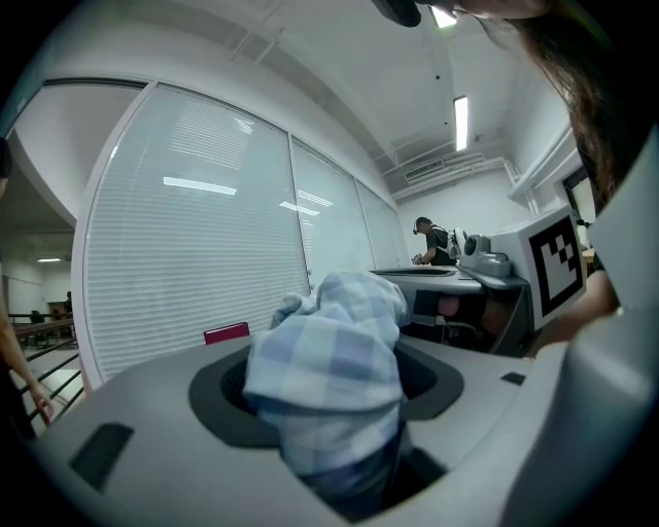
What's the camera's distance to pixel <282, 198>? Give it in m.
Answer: About 0.937 m.
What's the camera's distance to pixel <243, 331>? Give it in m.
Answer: About 0.551 m.
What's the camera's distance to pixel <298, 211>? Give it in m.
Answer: About 1.017 m.
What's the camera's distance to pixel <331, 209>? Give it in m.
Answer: About 1.353 m.
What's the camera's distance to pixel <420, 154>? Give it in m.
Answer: About 2.819 m.
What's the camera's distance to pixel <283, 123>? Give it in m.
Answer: About 1.087 m.
